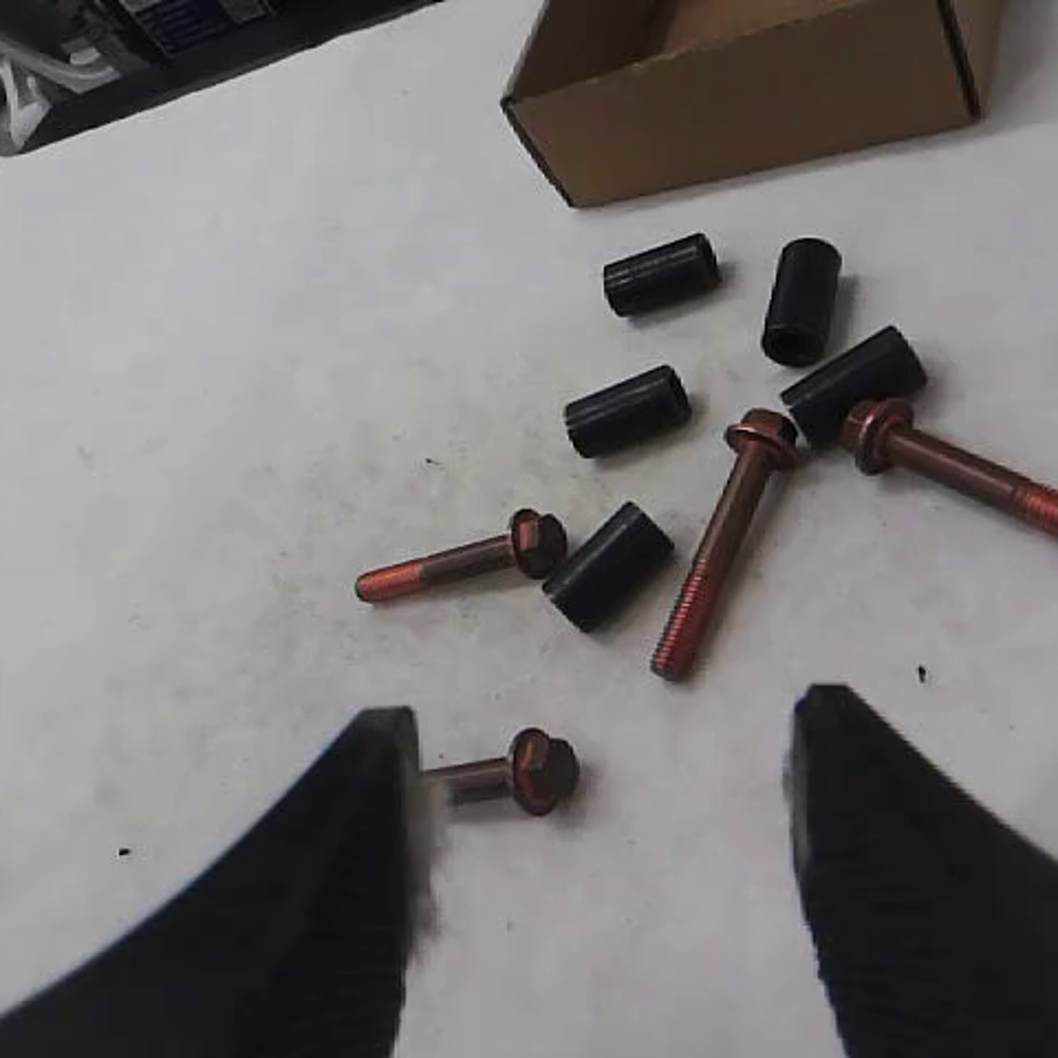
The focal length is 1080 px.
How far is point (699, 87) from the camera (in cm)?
33.3
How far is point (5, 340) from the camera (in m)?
0.588
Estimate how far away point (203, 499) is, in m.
0.406
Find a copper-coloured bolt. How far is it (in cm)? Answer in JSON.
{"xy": [538, 772], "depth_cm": 25.0}
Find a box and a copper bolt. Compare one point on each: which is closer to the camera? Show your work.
Box: pixel (638, 98), depth ≈ 34.2 cm
Copper bolt: pixel (882, 435), depth ≈ 25.7 cm
Depths: 25.7 < 34.2
Closer: copper bolt
